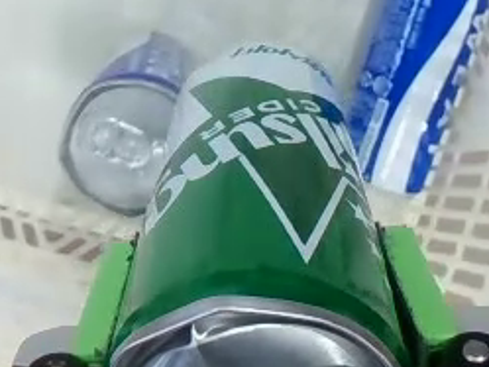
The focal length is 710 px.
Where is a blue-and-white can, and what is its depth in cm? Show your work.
Position in the image: (425, 61)
Endpoints: (368, 45), (463, 76)
Apparent size = √((463 - 368)² + (76 - 45)²) = 100 px
True size ≈ 5.0 cm
Depth = focal length × true size / apparent size = 710 × 5.0 / 100 = 35.5 cm
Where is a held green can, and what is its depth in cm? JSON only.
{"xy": [256, 230], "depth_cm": 11.9}
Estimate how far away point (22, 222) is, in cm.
34.0
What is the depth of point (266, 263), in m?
0.109
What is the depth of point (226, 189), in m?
0.133
